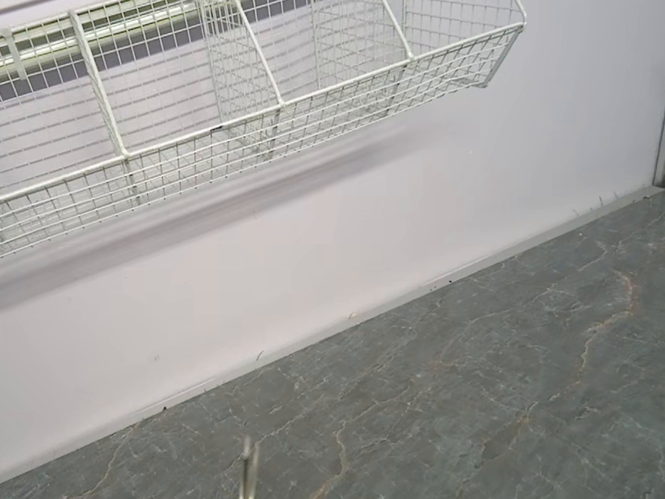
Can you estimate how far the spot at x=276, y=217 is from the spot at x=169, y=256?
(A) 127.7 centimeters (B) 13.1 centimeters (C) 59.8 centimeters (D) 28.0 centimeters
B
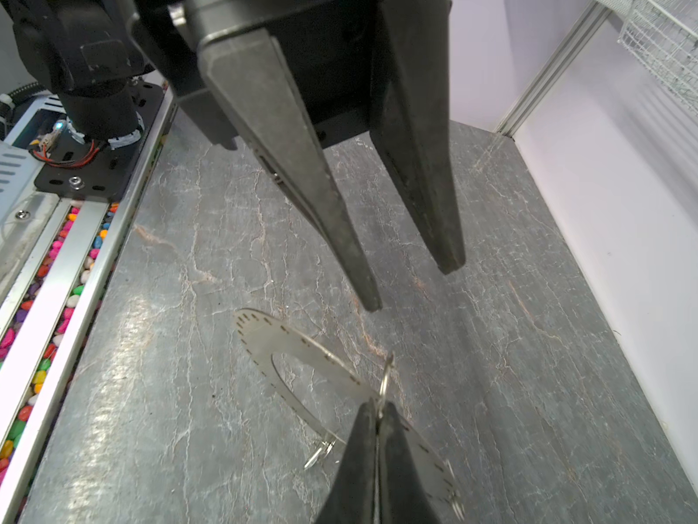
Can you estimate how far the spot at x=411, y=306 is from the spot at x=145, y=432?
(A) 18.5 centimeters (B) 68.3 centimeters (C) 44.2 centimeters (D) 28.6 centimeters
D
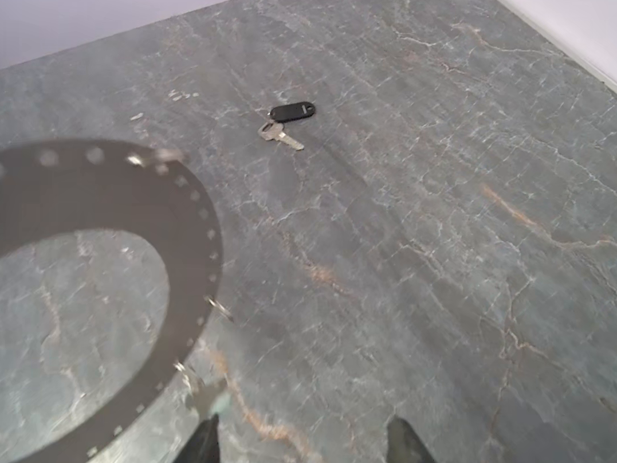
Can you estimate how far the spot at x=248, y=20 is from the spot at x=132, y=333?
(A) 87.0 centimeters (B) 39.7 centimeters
B
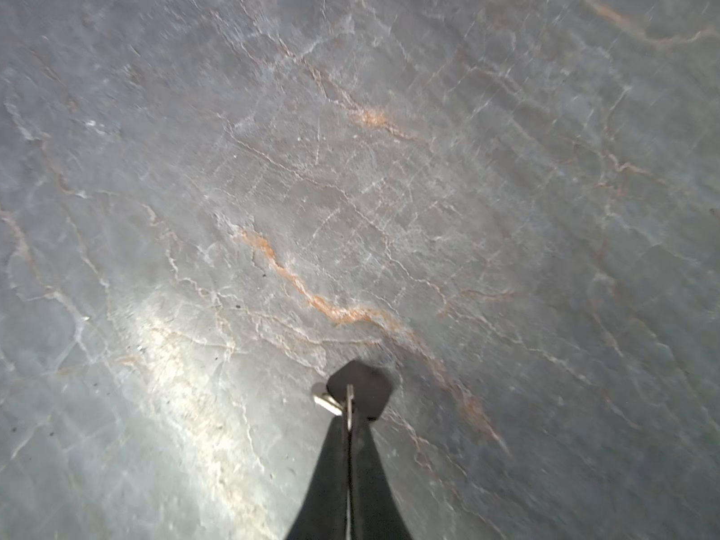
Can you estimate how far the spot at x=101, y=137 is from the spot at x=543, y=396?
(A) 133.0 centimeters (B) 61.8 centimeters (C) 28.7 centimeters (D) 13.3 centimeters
C
